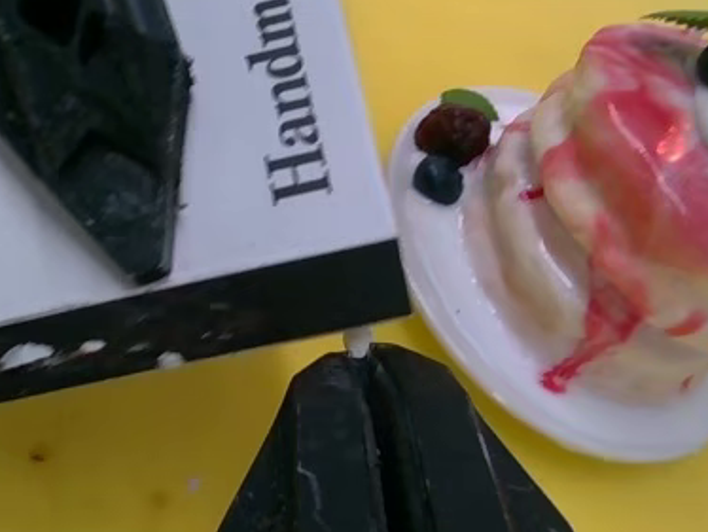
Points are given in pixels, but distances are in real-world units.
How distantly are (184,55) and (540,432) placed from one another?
0.129 meters

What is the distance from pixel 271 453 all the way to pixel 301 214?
0.037 m

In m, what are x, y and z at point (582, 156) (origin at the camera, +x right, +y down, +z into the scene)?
(0.052, -0.025, 0.170)

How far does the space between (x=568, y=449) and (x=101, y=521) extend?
0.407 ft

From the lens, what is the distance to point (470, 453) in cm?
7.2

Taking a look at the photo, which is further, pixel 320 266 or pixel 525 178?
pixel 525 178

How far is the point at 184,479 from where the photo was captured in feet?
0.482

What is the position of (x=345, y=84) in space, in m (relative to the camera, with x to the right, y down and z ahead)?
(-0.001, -0.026, 0.107)

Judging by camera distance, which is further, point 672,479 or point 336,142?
point 672,479

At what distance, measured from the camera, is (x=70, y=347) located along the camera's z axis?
0.098 metres

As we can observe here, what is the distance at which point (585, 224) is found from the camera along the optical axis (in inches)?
6.65

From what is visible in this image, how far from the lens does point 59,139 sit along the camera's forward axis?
0.312 ft

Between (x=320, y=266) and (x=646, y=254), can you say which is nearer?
(x=320, y=266)

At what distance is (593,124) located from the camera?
16.8 cm

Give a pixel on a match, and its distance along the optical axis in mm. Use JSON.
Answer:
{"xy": [356, 343], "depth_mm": 104}

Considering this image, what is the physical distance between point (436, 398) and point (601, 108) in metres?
0.110

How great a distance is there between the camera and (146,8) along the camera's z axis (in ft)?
0.327

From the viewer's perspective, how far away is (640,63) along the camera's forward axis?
6.80 inches
